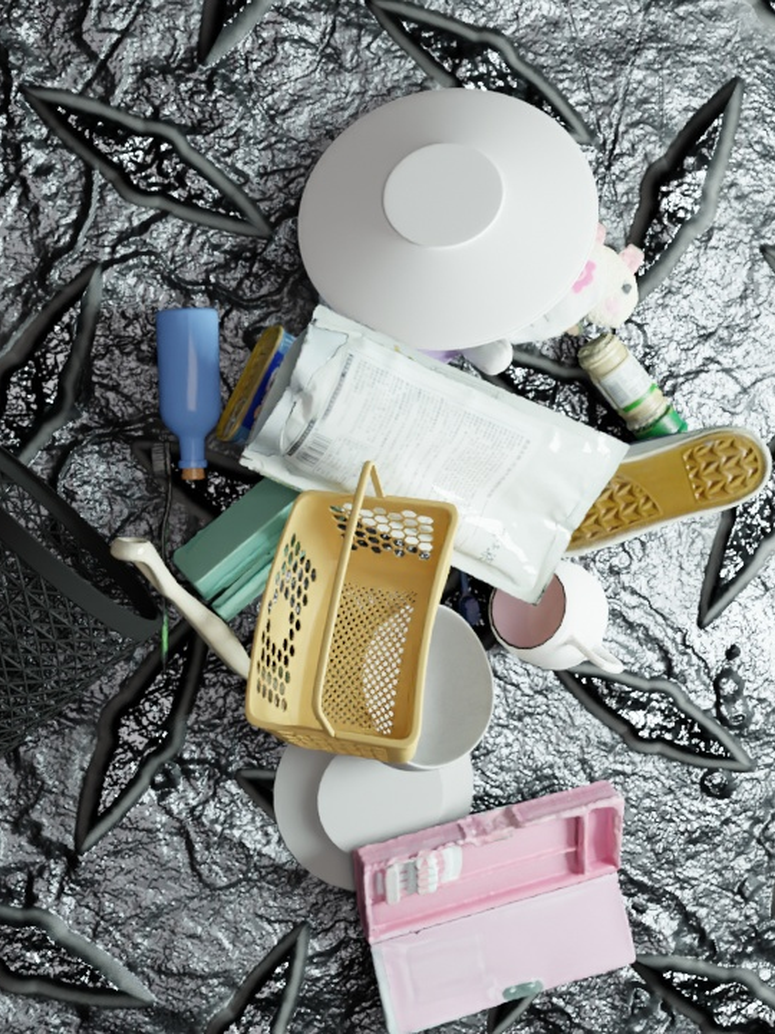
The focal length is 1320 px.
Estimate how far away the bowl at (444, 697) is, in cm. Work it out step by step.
Opposite edges: (452, 610), (405, 769)
Actual size ≈ 13.4 cm
Apparent size = sqrt((452 - 405)^2 + (769 - 610)^2) = 166 px
Distance from the camera = focal length * actual size / apparent size = 1320 * 13.4 / 166 = 106.6 cm
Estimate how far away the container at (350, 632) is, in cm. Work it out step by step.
Opposite edges: (371, 463), (318, 750)
Actual size ≈ 20.7 cm
Apparent size = sqrt((371 - 318)^2 + (750 - 463)^2) = 292 px
Distance from the camera = focal length * actual size / apparent size = 1320 * 20.7 / 292 = 93.6 cm
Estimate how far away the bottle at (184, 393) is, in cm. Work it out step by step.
Opposite edges: (187, 308), (191, 480)
Actual size ≈ 13.4 cm
Apparent size = sqrt((191 - 187)^2 + (480 - 308)^2) = 172 px
Distance from the camera = focal length * actual size / apparent size = 1320 * 13.4 / 172 = 102.8 cm
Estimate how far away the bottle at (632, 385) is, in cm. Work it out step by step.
Opposite edges: (590, 339), (667, 435)
Actual size ≈ 10.3 cm
Apparent size = sqrt((667 - 590)^2 + (435 - 339)^2) = 123 px
Distance from the camera = focal length * actual size / apparent size = 1320 * 10.3 / 123 = 110.5 cm
